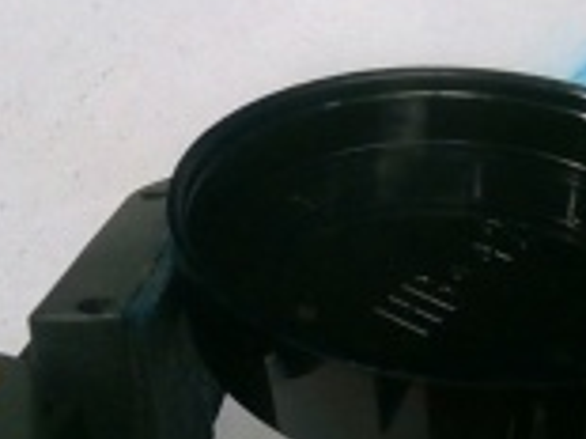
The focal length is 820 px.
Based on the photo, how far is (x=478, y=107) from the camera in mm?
89

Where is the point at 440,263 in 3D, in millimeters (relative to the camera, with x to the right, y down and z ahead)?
(16, 5, 89)

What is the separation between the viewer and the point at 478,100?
8.9 cm

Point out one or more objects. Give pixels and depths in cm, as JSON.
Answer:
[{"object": "black cap", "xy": [466, 274], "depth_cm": 8.8}]

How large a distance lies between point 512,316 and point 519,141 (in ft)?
0.06

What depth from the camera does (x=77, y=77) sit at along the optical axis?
18.8cm

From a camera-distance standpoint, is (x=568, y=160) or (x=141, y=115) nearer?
(x=568, y=160)

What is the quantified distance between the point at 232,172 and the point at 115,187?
8.6 cm

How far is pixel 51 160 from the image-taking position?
0.18 meters

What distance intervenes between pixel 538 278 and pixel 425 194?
0.02 m

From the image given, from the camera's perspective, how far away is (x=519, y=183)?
0.09m

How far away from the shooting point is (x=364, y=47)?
0.17 metres

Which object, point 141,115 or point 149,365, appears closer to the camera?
point 149,365

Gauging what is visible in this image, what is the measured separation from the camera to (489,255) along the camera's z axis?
8.8cm

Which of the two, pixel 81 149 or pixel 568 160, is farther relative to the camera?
pixel 81 149

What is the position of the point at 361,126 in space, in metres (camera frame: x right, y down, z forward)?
(0.008, -0.010, 0.090)

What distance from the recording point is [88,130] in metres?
0.18
